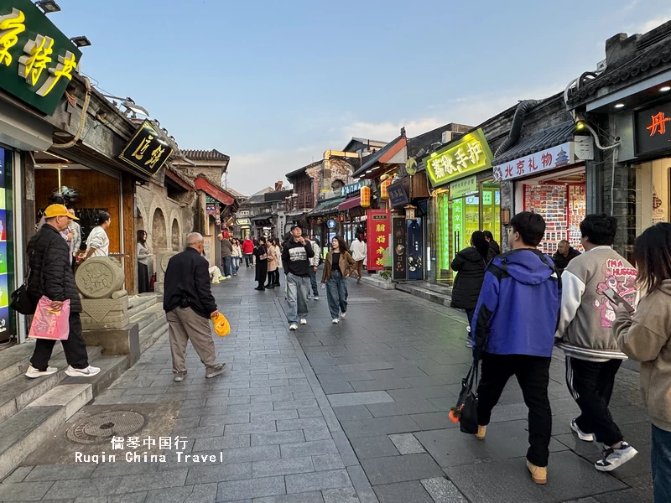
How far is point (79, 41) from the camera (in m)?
5.61
